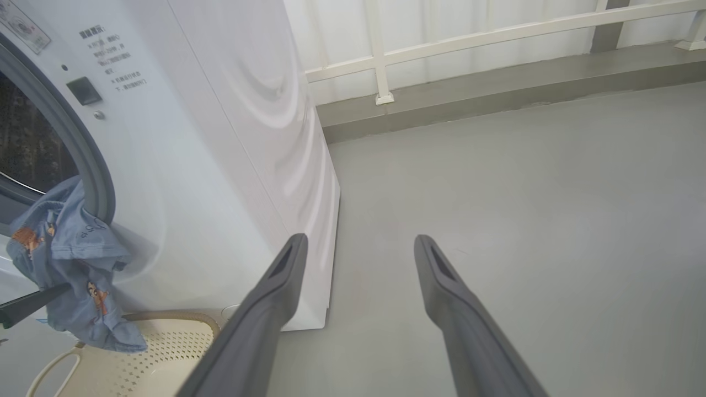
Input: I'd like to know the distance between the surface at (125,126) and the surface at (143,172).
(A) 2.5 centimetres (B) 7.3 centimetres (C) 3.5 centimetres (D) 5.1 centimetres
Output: (D)
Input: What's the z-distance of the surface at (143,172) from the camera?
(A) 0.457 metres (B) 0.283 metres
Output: (B)
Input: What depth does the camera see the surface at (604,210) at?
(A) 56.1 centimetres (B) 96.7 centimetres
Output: (A)
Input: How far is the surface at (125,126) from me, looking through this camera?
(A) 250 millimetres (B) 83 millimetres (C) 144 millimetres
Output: (A)
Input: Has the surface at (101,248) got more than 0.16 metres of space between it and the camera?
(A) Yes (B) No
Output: (A)
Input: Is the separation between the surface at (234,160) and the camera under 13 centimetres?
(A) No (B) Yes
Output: (A)
